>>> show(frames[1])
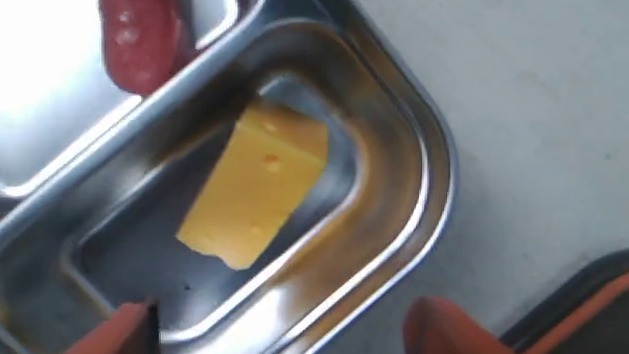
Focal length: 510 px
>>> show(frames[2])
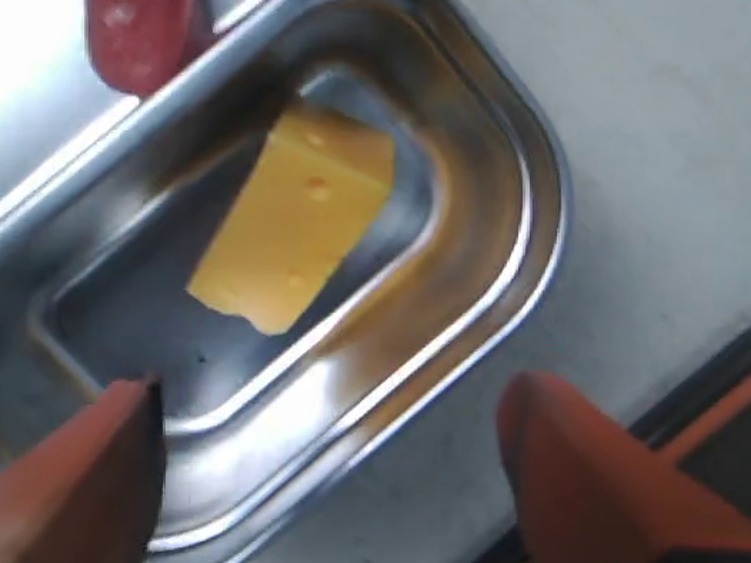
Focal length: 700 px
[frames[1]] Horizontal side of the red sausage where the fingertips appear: right
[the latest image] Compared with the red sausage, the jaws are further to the right in the image.
